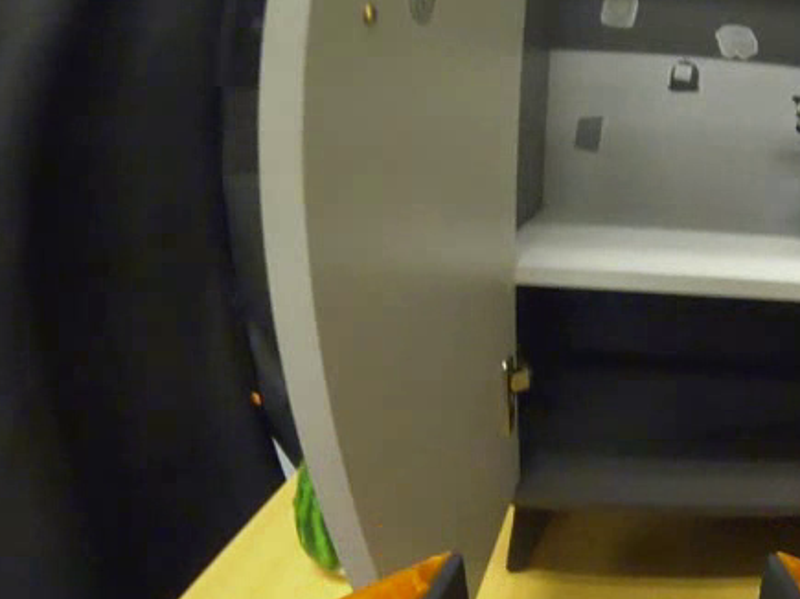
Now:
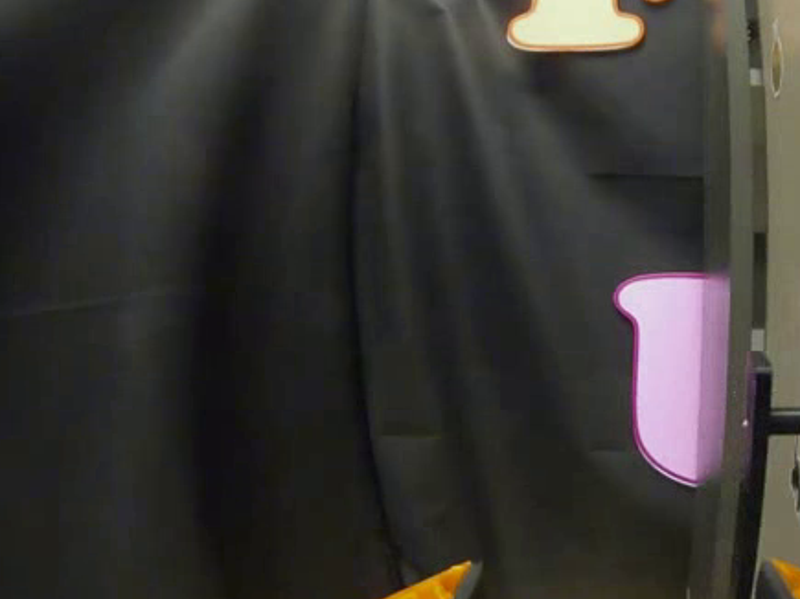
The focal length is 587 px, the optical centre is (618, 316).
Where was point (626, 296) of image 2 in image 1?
hidden
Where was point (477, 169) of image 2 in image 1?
out of view
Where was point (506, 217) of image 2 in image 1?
hidden
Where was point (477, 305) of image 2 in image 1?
hidden
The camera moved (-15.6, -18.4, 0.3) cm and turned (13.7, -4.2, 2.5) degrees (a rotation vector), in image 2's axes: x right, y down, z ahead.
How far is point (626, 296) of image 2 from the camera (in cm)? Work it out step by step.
Match in image 1: hidden, so can't triangulate
Depth: about 68.8 cm
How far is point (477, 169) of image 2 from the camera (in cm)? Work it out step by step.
Match in image 1: out of view, so can't triangulate
Depth: about 67.2 cm
